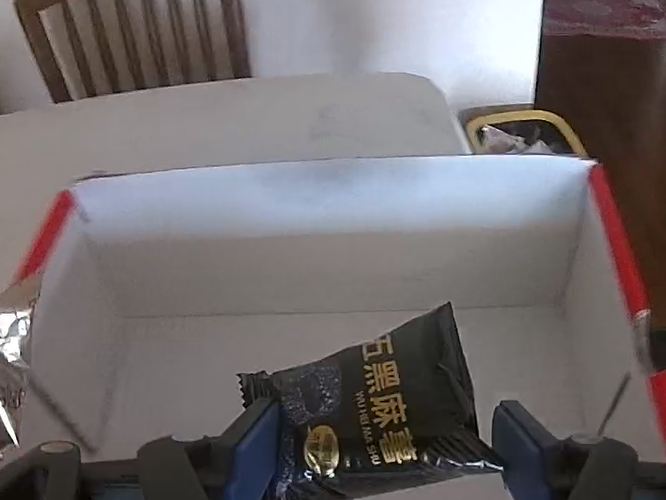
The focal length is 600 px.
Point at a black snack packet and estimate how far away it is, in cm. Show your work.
Location: (378, 417)
Opposite edges: (327, 356), (374, 494)
Size in the image = √((374 - 327)² + (494 - 356)²) = 146 px
Actual size ≈ 3.4 cm
Depth = focal length · actual size / size in the image = 600 · 3.4 / 146 = 14.0 cm
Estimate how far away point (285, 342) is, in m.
0.342
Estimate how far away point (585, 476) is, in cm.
8.3
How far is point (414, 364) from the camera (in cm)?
13.8
